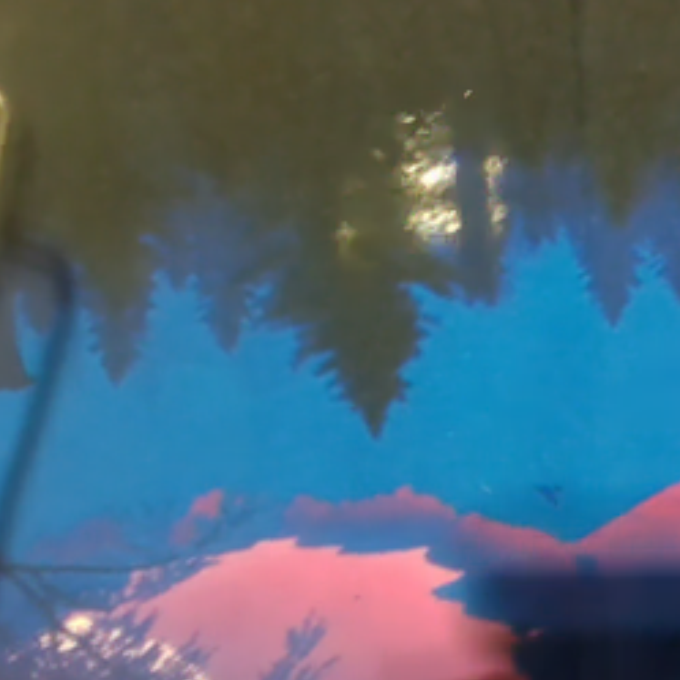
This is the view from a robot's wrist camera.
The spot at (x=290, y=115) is 0 centimetres above the table.
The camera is 42 centimetres above the table.
